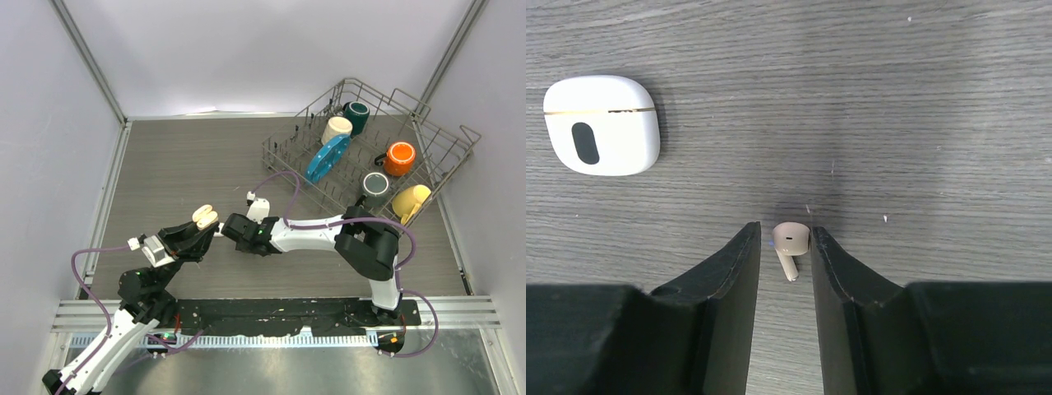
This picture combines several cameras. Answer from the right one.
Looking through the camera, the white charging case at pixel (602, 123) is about 13.5 cm away.
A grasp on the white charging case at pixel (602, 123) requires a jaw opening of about 5.0 cm.
